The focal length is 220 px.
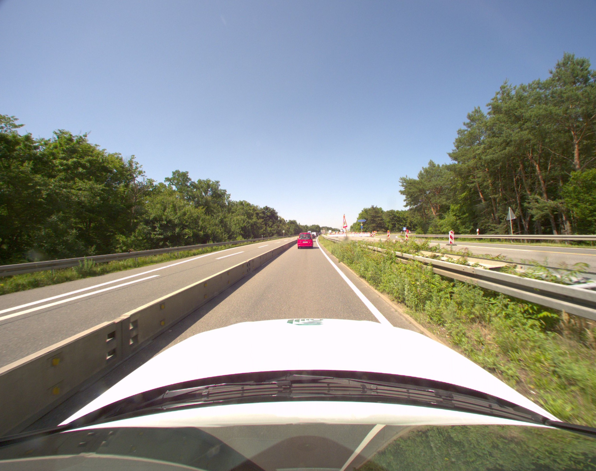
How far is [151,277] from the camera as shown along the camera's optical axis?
323 inches

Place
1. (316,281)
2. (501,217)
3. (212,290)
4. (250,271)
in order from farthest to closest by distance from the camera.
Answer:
(501,217) > (250,271) > (316,281) > (212,290)

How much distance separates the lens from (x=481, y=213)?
98.1 ft

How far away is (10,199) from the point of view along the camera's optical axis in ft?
55.5

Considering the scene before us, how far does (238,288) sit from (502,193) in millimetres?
30217

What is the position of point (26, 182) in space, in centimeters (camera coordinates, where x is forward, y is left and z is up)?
(1472, 1820, 339)

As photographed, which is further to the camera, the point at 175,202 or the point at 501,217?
the point at 501,217

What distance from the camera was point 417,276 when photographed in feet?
15.1

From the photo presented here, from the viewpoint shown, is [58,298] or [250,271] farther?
[250,271]

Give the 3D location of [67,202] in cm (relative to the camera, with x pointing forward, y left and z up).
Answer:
(1716, 1802, 241)

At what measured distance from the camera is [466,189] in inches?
1253

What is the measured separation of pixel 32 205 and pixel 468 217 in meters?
50.4

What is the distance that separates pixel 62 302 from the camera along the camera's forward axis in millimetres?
5170

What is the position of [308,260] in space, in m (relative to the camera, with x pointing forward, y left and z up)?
(12.64, -0.39, -1.47)

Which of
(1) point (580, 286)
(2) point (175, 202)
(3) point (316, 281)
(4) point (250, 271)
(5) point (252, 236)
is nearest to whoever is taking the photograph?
(1) point (580, 286)

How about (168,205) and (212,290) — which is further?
(168,205)

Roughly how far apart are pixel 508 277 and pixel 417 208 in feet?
187

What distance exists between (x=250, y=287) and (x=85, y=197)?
18.2 meters

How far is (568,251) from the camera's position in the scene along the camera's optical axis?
11252mm

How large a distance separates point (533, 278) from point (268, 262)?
10.3 meters

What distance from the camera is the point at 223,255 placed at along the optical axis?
16585mm

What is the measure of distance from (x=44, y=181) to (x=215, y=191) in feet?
147

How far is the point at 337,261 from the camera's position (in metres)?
11.9
